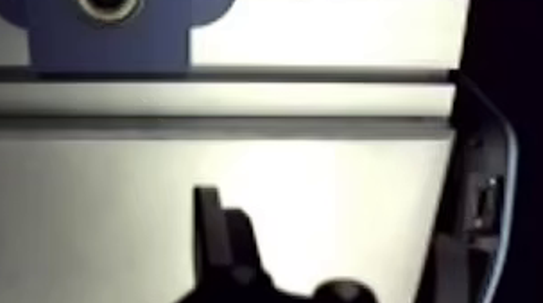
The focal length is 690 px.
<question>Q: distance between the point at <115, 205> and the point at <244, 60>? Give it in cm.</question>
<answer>10.5</answer>
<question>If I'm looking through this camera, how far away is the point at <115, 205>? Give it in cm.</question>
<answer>36.2</answer>
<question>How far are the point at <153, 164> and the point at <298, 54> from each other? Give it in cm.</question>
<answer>9.3</answer>
